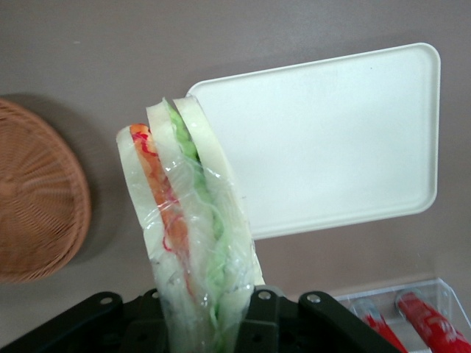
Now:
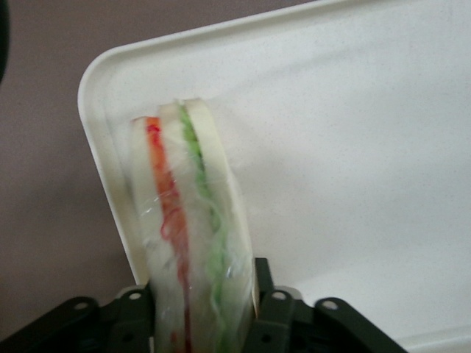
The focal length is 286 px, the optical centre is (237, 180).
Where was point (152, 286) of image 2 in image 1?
on the gripper
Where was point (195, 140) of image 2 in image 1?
moved
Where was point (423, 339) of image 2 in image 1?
[329, 217]
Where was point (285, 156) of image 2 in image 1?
[268, 127]
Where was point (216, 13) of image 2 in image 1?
[243, 67]
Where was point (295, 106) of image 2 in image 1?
[273, 106]
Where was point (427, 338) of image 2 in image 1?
[331, 216]
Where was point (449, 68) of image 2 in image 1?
[338, 93]
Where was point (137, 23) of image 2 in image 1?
[210, 69]
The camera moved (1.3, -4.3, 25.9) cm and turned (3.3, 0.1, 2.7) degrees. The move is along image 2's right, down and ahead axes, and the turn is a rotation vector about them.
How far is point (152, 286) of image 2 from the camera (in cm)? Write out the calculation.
In image 1: it moves with the camera, so can't triangulate
Estimated depth ≈ 11.5 cm
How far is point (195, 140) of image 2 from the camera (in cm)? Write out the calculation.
In image 1: it moved, so can't triangulate
Estimated depth ≈ 13.5 cm
